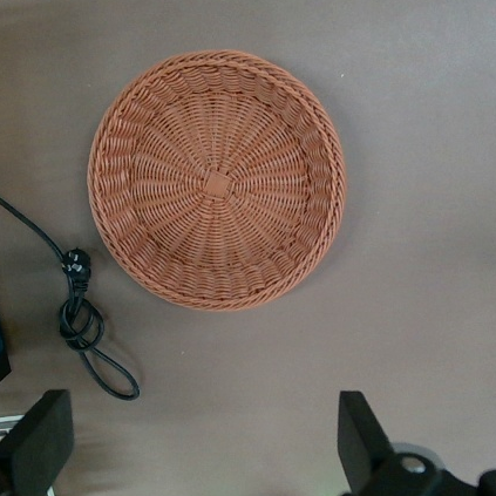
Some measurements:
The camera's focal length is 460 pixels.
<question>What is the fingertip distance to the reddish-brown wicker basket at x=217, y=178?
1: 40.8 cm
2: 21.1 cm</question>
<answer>1: 40.8 cm</answer>
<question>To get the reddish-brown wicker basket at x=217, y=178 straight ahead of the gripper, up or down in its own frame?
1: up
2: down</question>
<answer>1: up</answer>
